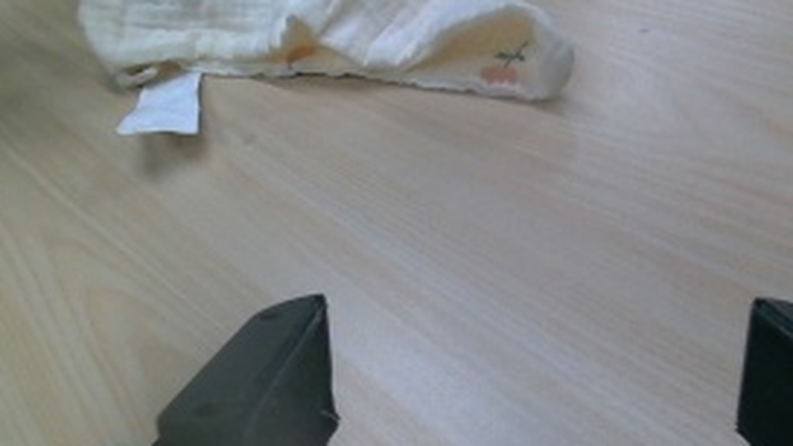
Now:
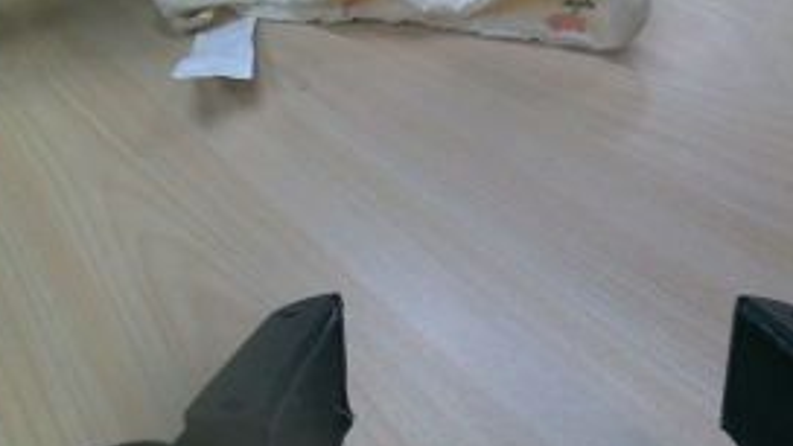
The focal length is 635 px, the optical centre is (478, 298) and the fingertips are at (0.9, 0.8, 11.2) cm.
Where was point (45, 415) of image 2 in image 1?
out of view
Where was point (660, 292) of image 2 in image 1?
[592, 326]
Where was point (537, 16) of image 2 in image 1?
[472, 68]
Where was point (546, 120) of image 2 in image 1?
[483, 167]
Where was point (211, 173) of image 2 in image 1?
[158, 226]
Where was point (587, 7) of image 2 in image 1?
[518, 59]
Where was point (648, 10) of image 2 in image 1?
[573, 62]
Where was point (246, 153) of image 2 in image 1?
[193, 205]
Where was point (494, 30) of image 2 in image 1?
[431, 82]
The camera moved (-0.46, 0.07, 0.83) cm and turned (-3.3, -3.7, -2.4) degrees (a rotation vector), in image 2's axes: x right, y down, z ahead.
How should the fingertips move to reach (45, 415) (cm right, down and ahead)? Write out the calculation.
In image 1: out of view, so can't triangulate
Estimated depth ≈ 17.8 cm
Right of the camera ≈ -12.3 cm
Down from the camera ≈ 3.3 cm
Offset = (right, down, depth) − fingertips = (-12.3, 3.3, 17.8) − (0.9, 0.8, 11.2) = (-13.2, 2.5, 6.6) cm
Would the fingertips close on that exact spot? no
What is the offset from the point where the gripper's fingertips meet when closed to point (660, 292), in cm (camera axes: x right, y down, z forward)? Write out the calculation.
In image 1: (592, 326)
Lens distortion: small
Corrected for the turn = (592, 326) rotated by (3.3, 3.7, 2.4) degrees = (634, 295)
Shift in x = 634 − 660 = -26 px
Pixels from centre = 634 − 478 = 156 px
Depth = (focal length × move right − pixels from centre × move ahead) ÷ shift = (635 × (-0.46) − 156 × 0.83) ÷ (-26) = (-292.1 − 129.48) ÷ (-26) = -421.58 ÷ (-26) = 16.2 cm
Right of the camera = (x − centre x) × depth ÷ focal length = (660 − 478) × 16.2 ÷ 635 = 4.6 cm
Down from the camera = (y − centre y) × depth ÷ focal length = (292 − 298) × 16.2 ÷ 635 = -0.2 cm
Offset = (right, down, depth) − fingertips = (4.6, -0.2, 16.2) − (0.9, 0.8, 11.2) = (3.7, -1.0, 5.0) cm
Would the fingertips close on that exact spot? no
